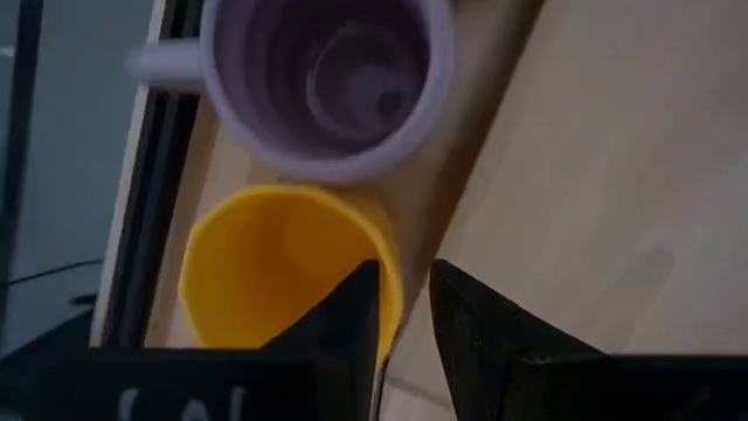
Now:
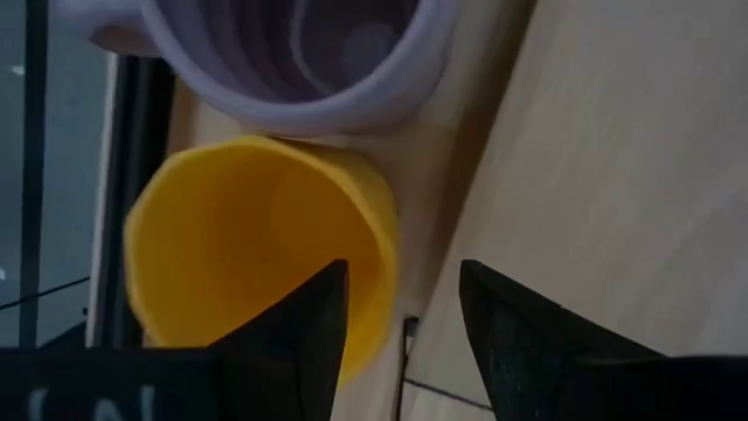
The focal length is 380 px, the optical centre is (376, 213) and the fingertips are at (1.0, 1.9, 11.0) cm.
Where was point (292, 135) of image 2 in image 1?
[309, 180]
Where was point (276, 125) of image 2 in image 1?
[300, 175]
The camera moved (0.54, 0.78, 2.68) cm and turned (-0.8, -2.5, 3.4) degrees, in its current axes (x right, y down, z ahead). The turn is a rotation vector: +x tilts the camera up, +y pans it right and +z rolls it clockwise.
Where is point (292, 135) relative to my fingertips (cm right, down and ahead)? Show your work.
Same point in image 1: (309, 180)
Lens distortion: small
Corrected for the turn = (309, 180) rotated by (0.8, 2.5, -3.4) degrees = (324, 178)
Shift in y = 178 - 135 = 43 px
Pixels from centre = 178 - 213 = -35 px
Depth = (focal length × move down - pixels from centre × move ahead) / shift = (380 × 0.78 - (-35) × 2.68) / 43 = (296.4 - (-93.8)) / 43 = 390.2 / 43 = 9.1 cm
Right of the camera = (x - centre x) × depth / focal length = (292 - 376) × 9.1 / 380 = -2.0 cm
Down from the camera = (y - centre y) × depth / focal length = (135 - 213) × 9.1 / 380 = -1.9 cm
From the fingertips = (right, down, depth) - fingertips = (-2.0, -1.9, 9.1) - (1.0, 1.9, 11.0) = (-3.0, -3.8, -1.9) cm
Is that point where the fingertips would close? no
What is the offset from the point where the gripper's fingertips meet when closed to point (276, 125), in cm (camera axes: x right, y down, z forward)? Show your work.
Same point in image 1: (300, 175)
Lens distortion: small
Corrected for the turn = (300, 175) rotated by (0.8, 2.5, -3.4) degrees = (315, 174)
Shift in y = 174 - 125 = 49 px
Pixels from centre = 174 - 213 = -39 px
Depth = (focal length × move down - pixels from centre × move ahead) / shift = (380 × 0.78 - (-39) × 2.68) / 49 = (296.4 - (-104.52)) / 49 = 400.92 / 49 = 8.2 cm
Right of the camera = (x - centre x) × depth / focal length = (276 - 376) × 8.2 / 380 = -2.2 cm
Down from the camera = (y - centre y) × depth / focal length = (125 - 213) × 8.2 / 380 = -1.9 cm
From the fingertips = (right, down, depth) - fingertips = (-2.2, -1.9, 8.2) - (1.0, 1.9, 11.0) = (-3.2, -3.8, -2.8) cm
Is that point where the fingertips would close? no
